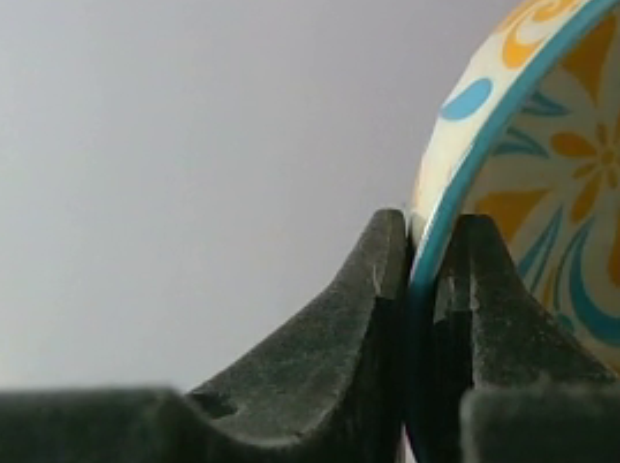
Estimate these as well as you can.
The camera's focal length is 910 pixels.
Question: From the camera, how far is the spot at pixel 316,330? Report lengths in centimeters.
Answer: Estimated at 9.8 cm.

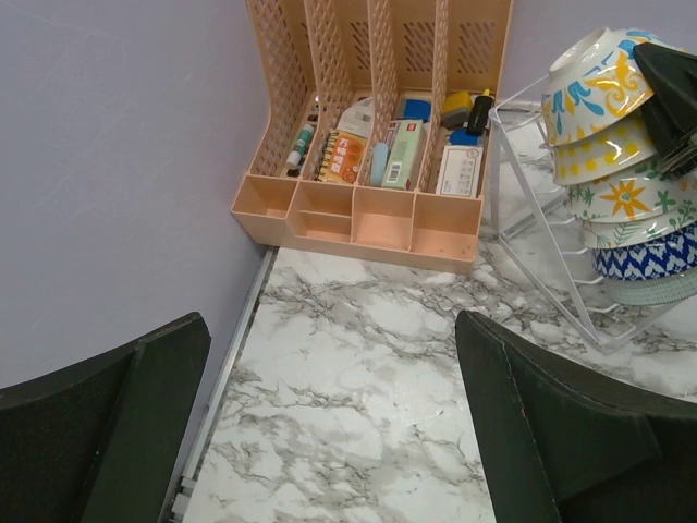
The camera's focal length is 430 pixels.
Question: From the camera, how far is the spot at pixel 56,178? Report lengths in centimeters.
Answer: Estimated at 33.3 cm.

